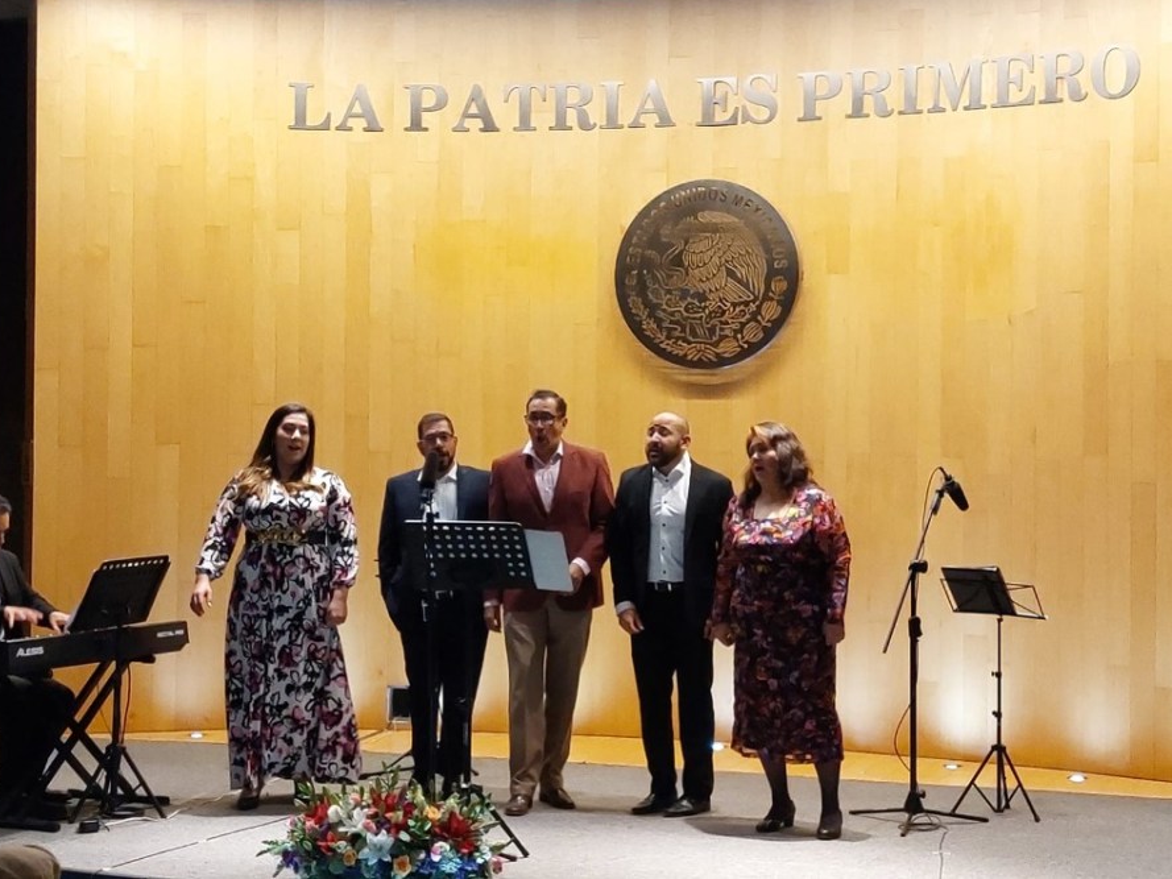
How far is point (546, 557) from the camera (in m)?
5.172
